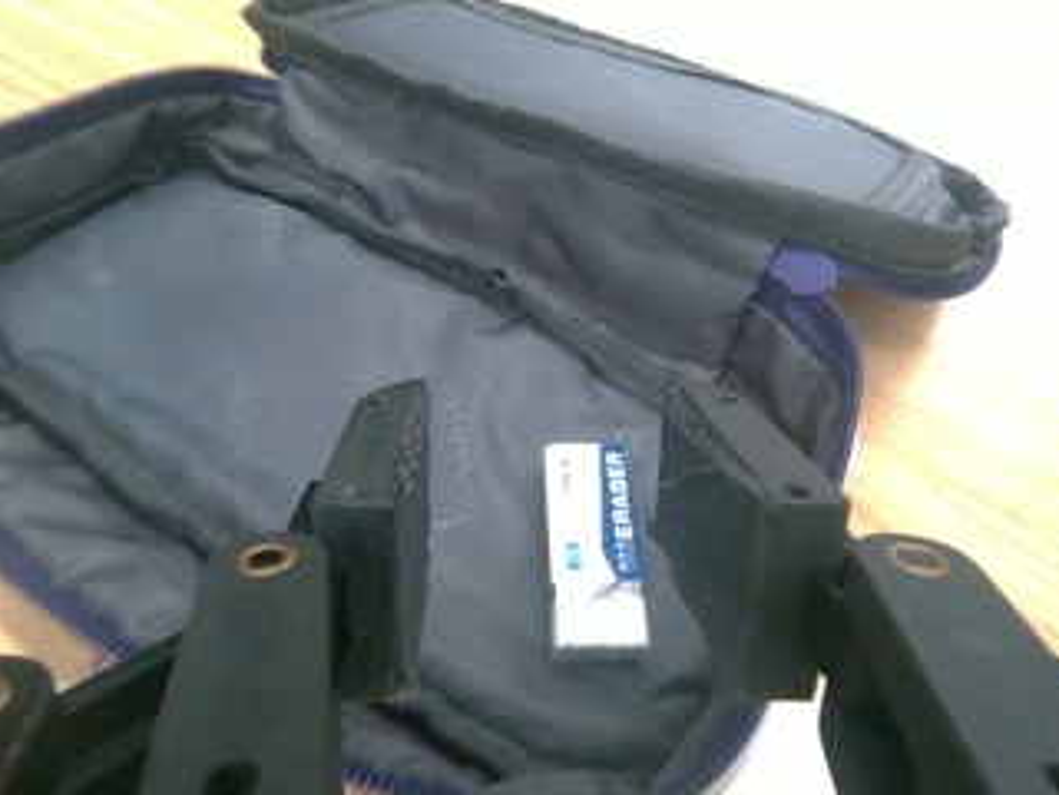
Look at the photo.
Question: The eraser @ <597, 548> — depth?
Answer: It's roughly 138mm from the lens.

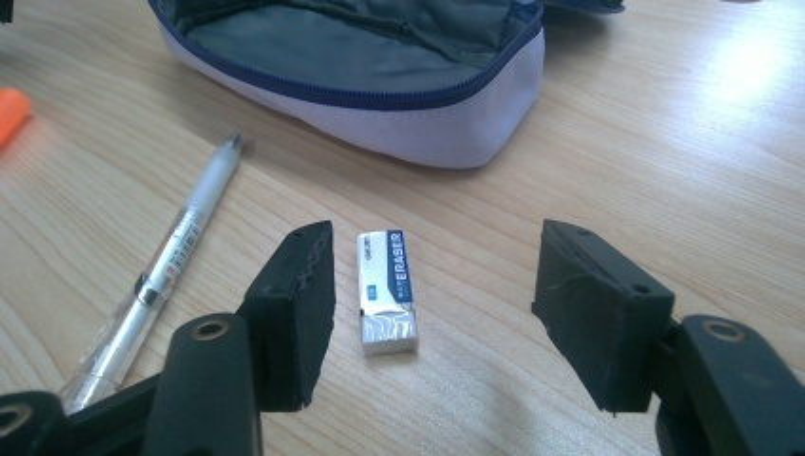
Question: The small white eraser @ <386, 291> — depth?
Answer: It's roughly 136mm from the lens.

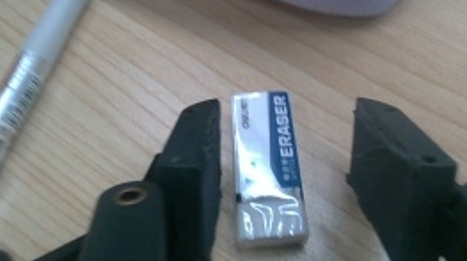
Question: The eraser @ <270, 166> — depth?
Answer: It's roughly 103mm from the lens.

